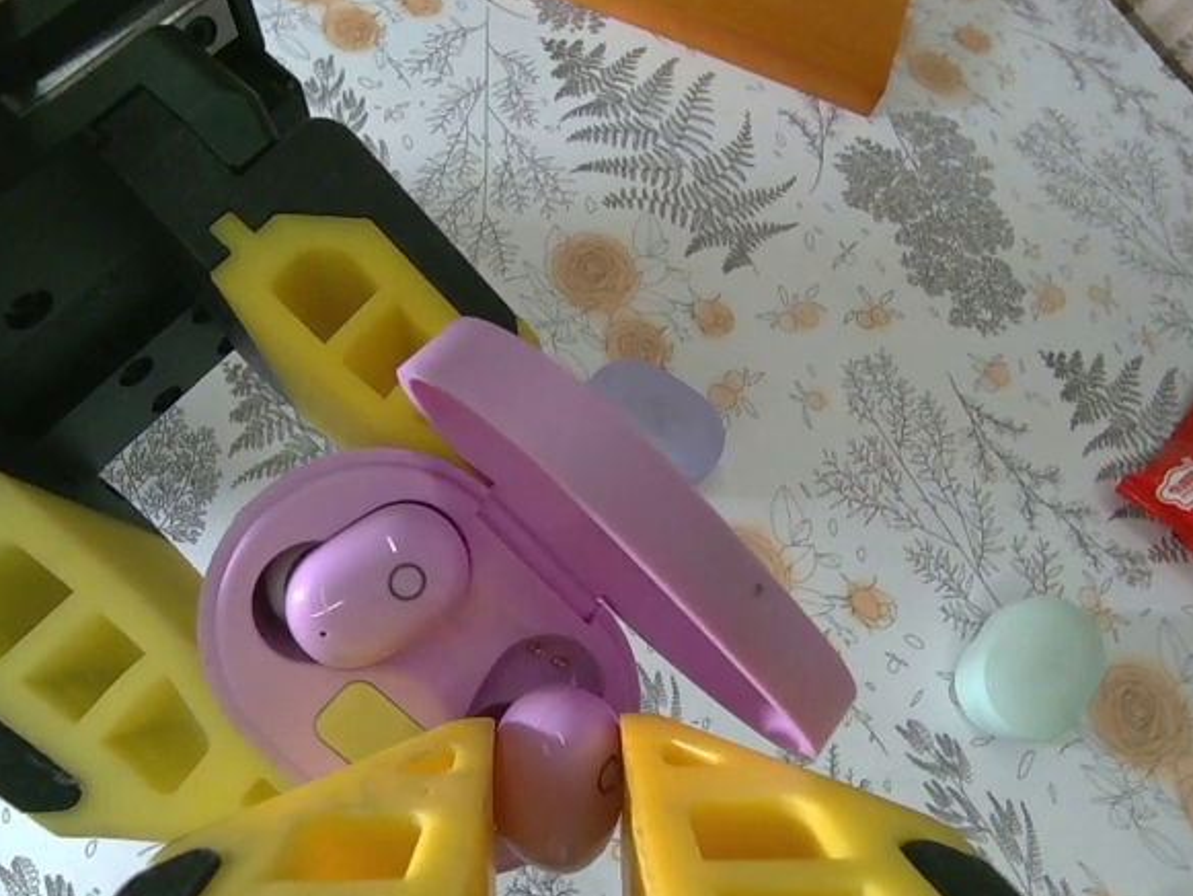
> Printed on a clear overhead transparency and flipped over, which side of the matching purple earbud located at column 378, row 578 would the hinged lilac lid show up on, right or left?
left
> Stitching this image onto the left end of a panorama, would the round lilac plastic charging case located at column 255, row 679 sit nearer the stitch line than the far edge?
no
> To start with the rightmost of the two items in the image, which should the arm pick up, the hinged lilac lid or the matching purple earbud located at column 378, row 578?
the hinged lilac lid
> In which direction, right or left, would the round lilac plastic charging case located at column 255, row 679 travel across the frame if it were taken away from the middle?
left
